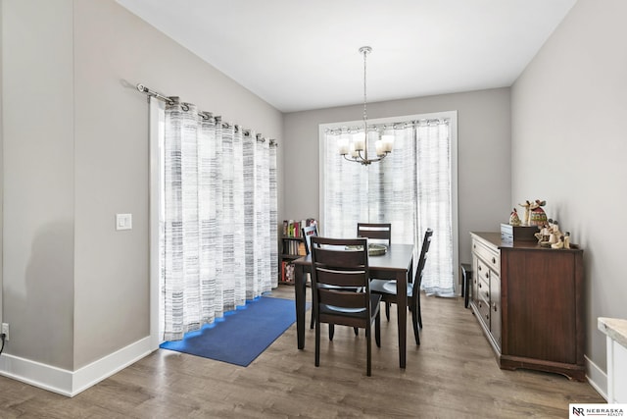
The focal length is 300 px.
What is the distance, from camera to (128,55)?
237cm

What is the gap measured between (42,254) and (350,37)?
9.83ft

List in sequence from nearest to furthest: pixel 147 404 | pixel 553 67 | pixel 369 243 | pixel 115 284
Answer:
pixel 147 404
pixel 115 284
pixel 553 67
pixel 369 243

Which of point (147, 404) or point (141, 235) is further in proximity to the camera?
point (141, 235)

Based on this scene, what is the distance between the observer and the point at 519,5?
2.33 m

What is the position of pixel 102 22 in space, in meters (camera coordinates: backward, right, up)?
(-2.17, -1.52, 1.35)

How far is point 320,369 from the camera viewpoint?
228 centimetres

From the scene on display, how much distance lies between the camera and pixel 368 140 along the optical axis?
14.9 feet

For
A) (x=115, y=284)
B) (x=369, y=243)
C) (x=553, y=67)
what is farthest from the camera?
(x=369, y=243)

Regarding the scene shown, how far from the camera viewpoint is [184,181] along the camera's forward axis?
9.26 ft

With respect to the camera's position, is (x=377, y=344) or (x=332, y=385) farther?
(x=377, y=344)

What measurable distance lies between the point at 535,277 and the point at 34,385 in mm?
3651

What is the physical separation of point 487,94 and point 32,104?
476cm

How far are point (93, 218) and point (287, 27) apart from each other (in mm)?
2161

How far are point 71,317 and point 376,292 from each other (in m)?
2.28

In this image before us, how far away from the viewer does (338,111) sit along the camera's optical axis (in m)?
4.71

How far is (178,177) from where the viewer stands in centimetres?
273

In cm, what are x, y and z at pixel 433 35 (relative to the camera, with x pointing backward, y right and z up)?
(-274, 109, 158)

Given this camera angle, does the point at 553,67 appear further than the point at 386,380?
Yes

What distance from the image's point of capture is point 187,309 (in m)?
2.86

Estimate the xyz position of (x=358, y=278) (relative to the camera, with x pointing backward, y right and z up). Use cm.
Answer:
(-217, 32, -49)

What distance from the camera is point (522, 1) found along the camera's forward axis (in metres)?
2.29

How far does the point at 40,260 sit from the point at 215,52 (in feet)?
7.71
